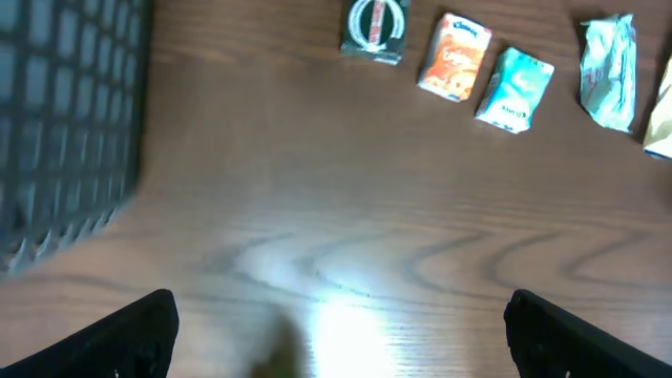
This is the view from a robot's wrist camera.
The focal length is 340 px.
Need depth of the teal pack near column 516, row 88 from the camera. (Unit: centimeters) ~34.4 centimeters
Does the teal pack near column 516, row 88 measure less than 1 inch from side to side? no
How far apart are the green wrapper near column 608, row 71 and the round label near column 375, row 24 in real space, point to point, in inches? ~9.7 inches
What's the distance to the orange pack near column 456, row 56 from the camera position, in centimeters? ~34.1 centimeters
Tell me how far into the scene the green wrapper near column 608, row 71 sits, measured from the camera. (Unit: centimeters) ~35.0 centimeters
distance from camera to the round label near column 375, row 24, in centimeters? ~33.8 centimeters
